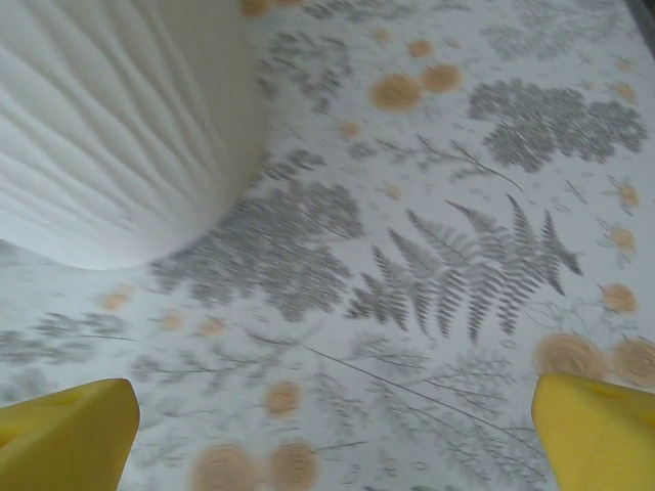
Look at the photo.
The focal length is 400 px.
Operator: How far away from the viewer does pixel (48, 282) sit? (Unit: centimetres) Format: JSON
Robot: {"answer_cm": 28.9}
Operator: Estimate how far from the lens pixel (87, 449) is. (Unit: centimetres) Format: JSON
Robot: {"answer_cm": 7.6}
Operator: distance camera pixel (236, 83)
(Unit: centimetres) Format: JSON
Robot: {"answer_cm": 23.7}
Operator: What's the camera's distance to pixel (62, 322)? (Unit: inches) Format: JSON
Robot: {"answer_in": 10.9}
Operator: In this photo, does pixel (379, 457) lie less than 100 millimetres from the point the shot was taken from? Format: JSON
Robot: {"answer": false}
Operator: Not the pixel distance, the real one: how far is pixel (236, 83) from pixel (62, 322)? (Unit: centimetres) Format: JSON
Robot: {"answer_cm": 20.3}
